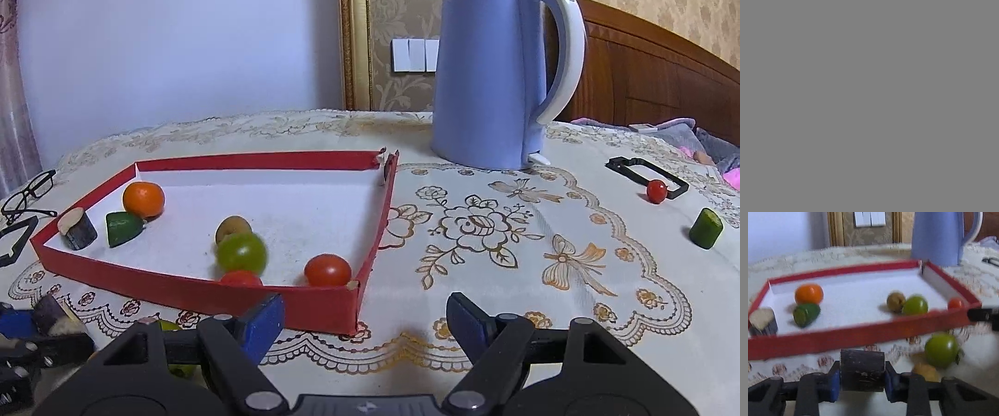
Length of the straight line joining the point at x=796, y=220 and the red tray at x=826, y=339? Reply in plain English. It comes to 84.1 cm.
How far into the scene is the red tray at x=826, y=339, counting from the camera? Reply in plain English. 19.4 cm.
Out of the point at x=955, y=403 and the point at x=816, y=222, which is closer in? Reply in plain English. The point at x=955, y=403 is closer.
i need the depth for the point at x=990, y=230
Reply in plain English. I'd say 128.9 cm.
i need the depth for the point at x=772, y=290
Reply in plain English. The point at x=772, y=290 sits about 32.3 cm away.
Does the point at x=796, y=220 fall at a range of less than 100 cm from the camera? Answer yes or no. Yes.
